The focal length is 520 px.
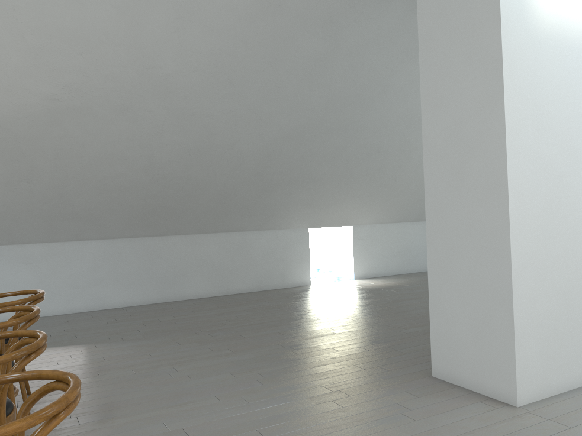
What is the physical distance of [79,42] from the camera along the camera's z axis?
175 inches

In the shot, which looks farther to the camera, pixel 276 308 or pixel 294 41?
pixel 276 308

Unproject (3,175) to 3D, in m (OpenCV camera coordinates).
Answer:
(-2.96, -0.43, 5.41)

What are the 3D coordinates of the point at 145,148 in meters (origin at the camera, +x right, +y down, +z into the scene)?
(-1.59, -0.77, 5.73)

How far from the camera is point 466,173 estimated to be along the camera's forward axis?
3.36 m

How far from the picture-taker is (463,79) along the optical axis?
3350 mm

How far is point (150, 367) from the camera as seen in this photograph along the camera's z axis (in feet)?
13.8

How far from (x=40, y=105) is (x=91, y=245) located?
2.41 meters

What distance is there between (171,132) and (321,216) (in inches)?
126

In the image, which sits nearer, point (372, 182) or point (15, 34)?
point (15, 34)

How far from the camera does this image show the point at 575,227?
11.2ft

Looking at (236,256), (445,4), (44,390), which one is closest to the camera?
(44,390)

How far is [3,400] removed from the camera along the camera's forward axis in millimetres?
1976

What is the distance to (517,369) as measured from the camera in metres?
3.12

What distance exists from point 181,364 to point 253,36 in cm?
304

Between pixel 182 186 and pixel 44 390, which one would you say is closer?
pixel 44 390

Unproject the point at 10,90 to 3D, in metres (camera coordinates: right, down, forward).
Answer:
(-2.48, -1.13, 4.62)

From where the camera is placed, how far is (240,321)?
5809 millimetres

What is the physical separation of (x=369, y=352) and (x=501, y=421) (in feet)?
5.06

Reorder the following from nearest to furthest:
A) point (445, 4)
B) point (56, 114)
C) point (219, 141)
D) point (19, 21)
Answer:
point (445, 4) < point (19, 21) < point (56, 114) < point (219, 141)

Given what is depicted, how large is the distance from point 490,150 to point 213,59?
9.60 ft

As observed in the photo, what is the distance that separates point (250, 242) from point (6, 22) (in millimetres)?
4537

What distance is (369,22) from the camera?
528 cm
